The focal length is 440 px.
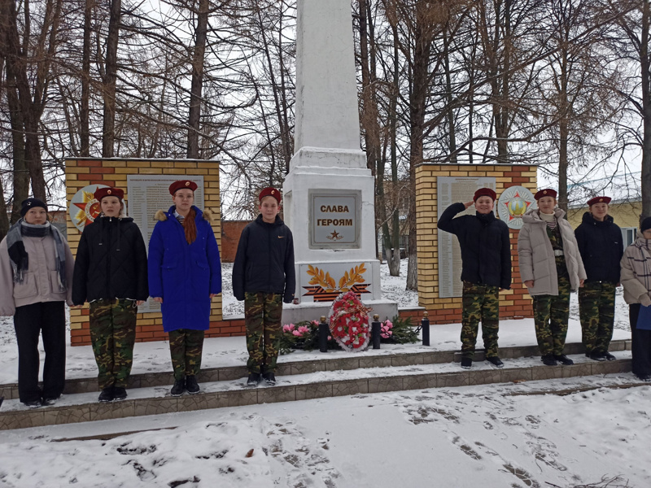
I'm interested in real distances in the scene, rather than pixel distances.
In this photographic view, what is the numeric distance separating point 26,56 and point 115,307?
5.35 m

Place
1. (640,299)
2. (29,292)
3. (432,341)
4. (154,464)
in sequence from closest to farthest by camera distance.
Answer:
(154,464) < (29,292) < (640,299) < (432,341)

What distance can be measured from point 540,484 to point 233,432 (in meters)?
1.87

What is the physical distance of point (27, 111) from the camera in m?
7.71

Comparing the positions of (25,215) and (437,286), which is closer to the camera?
(25,215)

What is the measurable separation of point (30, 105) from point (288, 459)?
7.92 metres

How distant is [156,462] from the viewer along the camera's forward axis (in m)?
2.64

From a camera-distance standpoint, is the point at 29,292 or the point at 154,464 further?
the point at 29,292

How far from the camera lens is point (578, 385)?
13.0ft

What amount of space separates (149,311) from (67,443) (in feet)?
8.47

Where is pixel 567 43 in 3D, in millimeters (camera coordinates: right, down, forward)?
(4490, -3720, 8242)

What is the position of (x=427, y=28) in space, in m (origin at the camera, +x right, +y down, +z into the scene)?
(1.89, -4.00, 8.23)

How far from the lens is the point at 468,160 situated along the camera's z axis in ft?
36.3

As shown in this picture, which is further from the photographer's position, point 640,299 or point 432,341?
point 432,341

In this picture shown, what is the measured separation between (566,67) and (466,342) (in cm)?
895

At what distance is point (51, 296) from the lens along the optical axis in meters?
3.41

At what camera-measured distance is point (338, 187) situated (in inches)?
210

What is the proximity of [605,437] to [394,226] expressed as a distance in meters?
11.9

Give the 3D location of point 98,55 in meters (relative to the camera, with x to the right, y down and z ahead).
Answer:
(-3.90, -3.24, 7.65)

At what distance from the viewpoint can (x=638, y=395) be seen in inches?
146

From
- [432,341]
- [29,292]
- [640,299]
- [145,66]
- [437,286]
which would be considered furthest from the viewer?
[145,66]

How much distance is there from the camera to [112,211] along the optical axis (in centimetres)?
351

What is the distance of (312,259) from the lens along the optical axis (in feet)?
17.1
